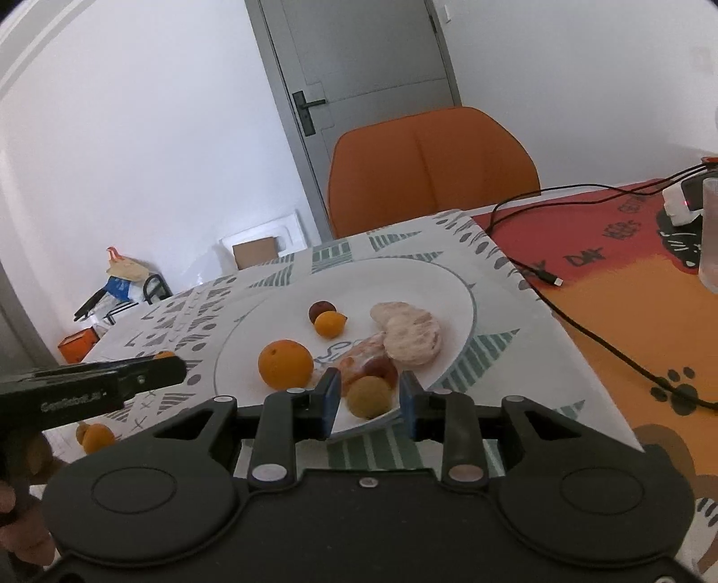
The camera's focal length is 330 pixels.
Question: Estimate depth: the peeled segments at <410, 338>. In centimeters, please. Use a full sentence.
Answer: From the lens, the peeled segments at <410, 338> is about 23.0 centimeters away.

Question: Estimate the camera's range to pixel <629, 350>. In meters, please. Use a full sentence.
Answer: The estimated depth of pixel <629, 350> from the camera is 0.194 meters.

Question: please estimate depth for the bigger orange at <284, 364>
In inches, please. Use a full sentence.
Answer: Relative to the camera, the bigger orange at <284, 364> sits at a depth of 9.3 inches.

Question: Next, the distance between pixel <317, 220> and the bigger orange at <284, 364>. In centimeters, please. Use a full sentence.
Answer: The 3D distance between pixel <317, 220> and the bigger orange at <284, 364> comes to 154.0 centimeters.

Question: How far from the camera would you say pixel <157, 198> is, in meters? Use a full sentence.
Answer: Pixel <157, 198> appears at a camera distance of 1.542 meters.

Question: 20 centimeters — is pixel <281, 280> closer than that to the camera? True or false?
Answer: False

